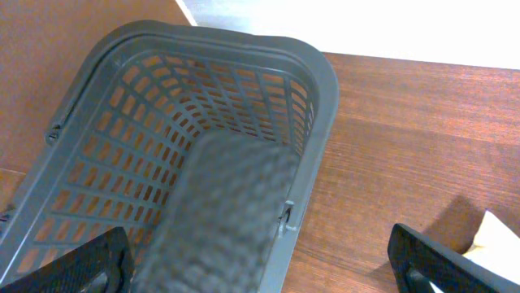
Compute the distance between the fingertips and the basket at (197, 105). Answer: 39.8 cm
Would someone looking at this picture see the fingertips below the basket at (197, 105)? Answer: yes
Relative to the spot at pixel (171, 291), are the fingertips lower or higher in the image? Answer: higher
